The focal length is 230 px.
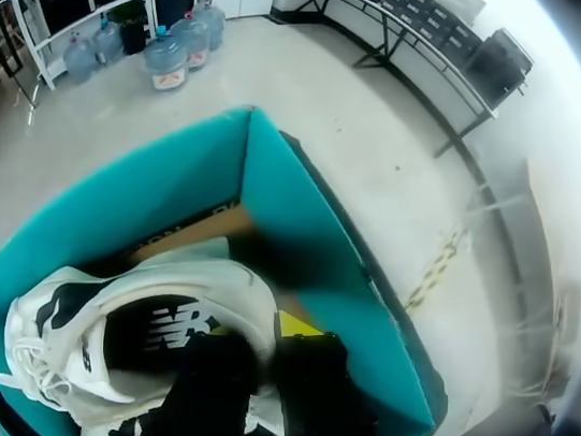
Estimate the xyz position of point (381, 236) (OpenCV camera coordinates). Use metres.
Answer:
(0.535, 0.104, 1.251)

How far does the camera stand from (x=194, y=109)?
120.3cm

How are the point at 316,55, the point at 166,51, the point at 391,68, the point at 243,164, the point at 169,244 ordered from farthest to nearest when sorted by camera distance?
the point at 391,68, the point at 316,55, the point at 166,51, the point at 169,244, the point at 243,164

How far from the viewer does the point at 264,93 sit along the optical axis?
1372mm

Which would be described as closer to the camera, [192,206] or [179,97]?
[192,206]

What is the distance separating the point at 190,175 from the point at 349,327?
17.6cm

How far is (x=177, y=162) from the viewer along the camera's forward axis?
140 mm

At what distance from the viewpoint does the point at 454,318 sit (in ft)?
4.078

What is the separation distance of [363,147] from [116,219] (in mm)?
1515

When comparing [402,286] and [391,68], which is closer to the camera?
[402,286]

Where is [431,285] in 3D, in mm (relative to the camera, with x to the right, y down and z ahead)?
(948, 426, 1253)

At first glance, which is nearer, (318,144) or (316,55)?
(318,144)

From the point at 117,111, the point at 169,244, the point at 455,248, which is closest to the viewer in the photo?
the point at 169,244

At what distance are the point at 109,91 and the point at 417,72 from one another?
2.843 metres

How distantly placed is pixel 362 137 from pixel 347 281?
1525 millimetres

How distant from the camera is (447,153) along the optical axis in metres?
1.769

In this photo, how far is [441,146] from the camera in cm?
177.1

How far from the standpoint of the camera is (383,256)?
1217 millimetres

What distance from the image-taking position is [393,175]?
143.1cm

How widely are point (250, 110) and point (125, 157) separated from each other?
0.281ft

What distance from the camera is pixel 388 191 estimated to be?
4.495ft

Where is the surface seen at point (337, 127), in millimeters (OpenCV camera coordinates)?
(327, -613, 1433)

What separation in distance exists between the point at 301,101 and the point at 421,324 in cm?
167.5
